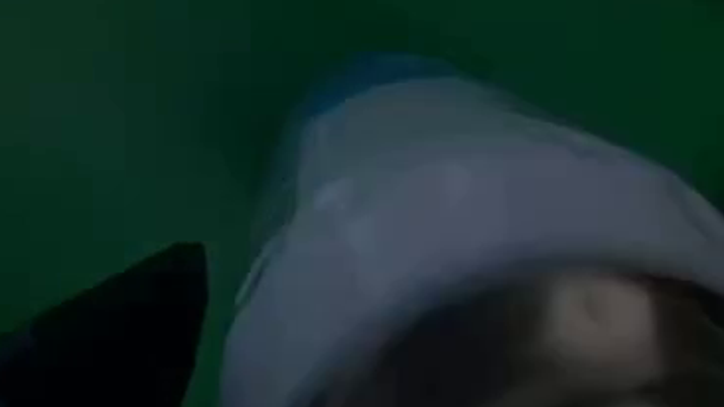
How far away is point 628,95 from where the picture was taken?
171 millimetres

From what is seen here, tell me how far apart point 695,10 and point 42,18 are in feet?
0.542

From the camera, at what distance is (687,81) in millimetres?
171

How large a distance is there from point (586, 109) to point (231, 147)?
9.4cm

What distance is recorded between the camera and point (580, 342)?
0.064 m

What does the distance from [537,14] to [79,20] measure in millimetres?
114

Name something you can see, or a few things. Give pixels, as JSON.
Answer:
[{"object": "can", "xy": [484, 253]}]

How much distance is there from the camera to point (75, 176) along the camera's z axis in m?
0.164

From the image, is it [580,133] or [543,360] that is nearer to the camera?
[543,360]

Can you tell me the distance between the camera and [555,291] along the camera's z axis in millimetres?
64

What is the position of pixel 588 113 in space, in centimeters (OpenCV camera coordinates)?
(6.0, -2.4, 17.1)

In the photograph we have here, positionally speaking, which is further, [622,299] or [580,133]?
[580,133]

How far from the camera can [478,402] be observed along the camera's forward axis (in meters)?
0.064

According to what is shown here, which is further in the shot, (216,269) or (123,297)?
(216,269)

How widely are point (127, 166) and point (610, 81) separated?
0.128m

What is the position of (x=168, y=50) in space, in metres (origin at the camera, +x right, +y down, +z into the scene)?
(-0.048, -0.038, 0.157)

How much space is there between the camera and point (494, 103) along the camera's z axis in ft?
0.534

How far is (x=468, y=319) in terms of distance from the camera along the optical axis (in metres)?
0.064
